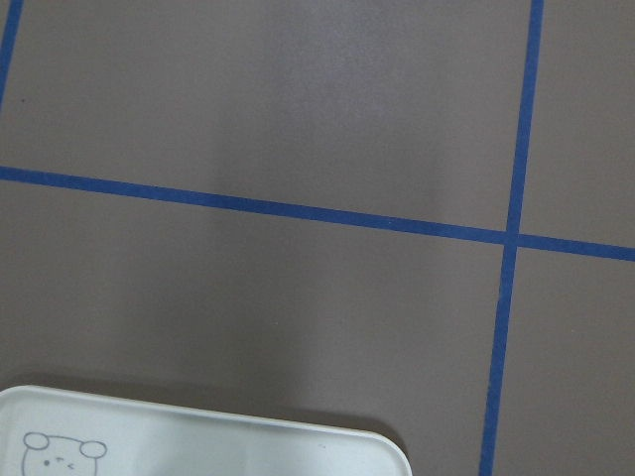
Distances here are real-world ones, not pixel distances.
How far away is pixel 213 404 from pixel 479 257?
225 mm

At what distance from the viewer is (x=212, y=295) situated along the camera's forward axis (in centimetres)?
34.0

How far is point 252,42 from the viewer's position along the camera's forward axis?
0.35m

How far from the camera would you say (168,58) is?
1.144 ft

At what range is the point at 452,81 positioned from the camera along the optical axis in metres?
0.35

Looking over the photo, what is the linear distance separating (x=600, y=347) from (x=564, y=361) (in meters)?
0.03

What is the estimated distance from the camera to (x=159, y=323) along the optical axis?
1.110ft

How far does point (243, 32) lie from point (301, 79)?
58 mm

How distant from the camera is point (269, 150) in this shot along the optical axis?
34.5 centimetres

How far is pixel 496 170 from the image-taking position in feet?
1.13

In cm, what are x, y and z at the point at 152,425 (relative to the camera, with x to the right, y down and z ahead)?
(-11.9, 13.7, 33.0)

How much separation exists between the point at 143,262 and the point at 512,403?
292 mm

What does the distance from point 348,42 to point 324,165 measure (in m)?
0.10

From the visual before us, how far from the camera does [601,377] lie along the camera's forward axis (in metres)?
0.34

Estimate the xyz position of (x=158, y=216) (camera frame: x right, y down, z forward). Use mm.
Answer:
(-119, -15, 342)

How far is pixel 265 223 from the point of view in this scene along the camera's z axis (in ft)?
1.12

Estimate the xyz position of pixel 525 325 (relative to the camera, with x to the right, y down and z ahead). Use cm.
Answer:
(15.4, 6.7, 34.0)

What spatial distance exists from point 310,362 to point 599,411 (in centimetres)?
21.8
